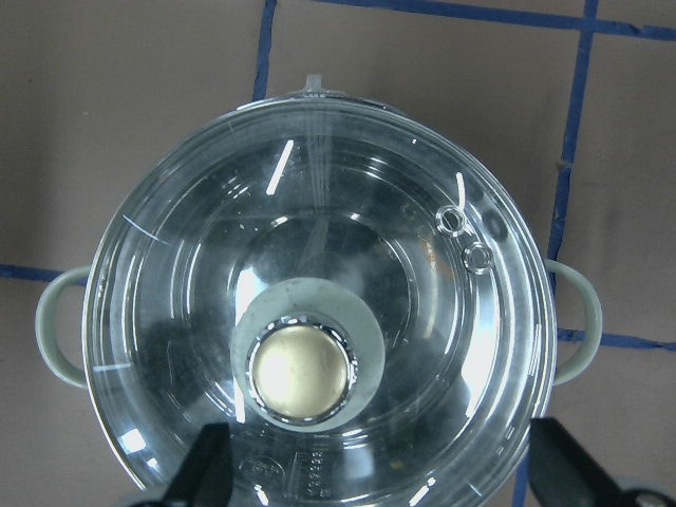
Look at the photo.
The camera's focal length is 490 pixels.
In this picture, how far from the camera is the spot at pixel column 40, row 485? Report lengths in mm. 405 mm.
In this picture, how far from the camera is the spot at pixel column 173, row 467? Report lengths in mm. 269 mm.
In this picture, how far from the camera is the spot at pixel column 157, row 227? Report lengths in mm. 269 mm.
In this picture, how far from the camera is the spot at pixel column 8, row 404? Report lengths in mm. 402 mm.
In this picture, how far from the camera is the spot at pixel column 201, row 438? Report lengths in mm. 133 mm.
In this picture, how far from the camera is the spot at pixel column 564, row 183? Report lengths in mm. 379 mm.
